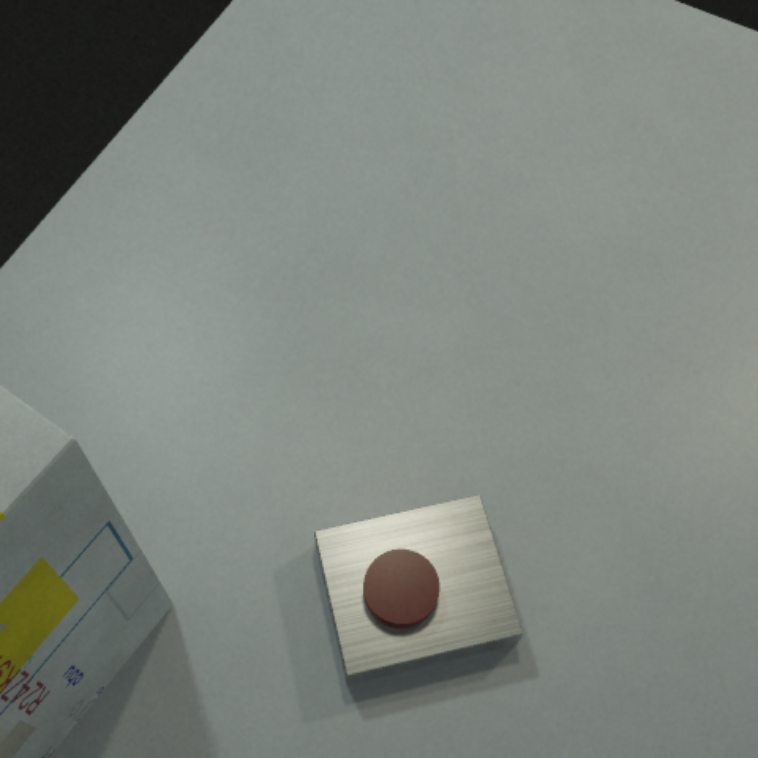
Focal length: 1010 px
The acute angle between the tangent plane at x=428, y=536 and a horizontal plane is 0 degrees.
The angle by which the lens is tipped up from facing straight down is 28 degrees.
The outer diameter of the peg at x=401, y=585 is 31 mm.
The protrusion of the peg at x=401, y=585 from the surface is 8 mm.
